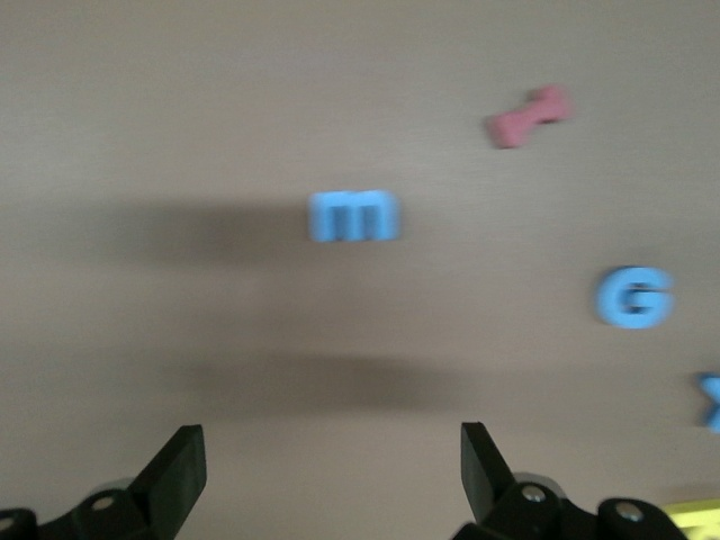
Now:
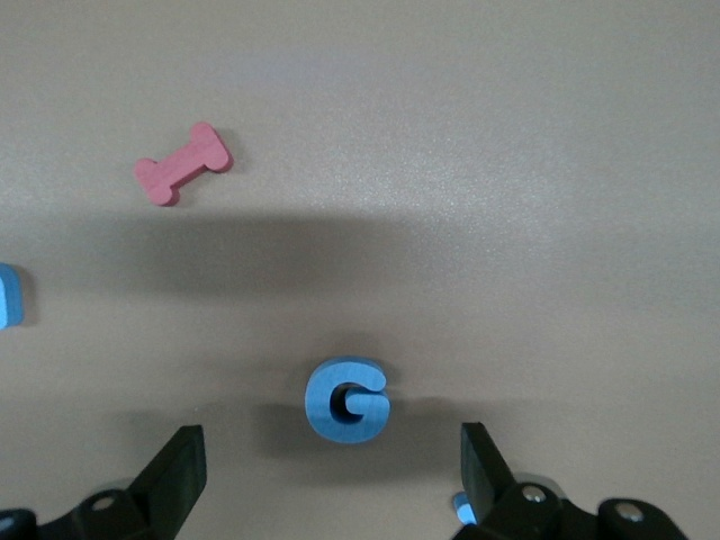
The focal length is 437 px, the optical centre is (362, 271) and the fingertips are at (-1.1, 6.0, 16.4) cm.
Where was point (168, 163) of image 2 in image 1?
[519, 116]
